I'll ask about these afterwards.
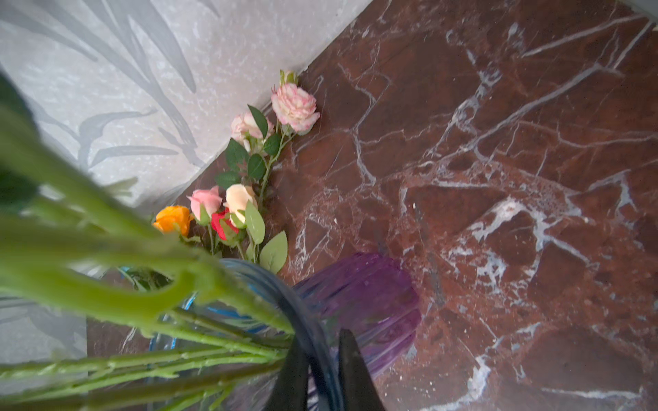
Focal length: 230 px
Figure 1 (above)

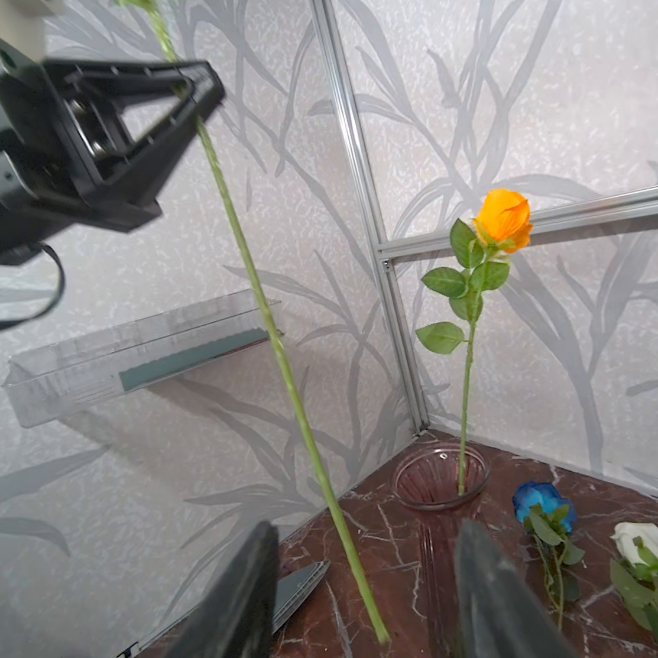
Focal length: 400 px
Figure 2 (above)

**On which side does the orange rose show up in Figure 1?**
left

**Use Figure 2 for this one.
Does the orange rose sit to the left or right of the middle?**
right

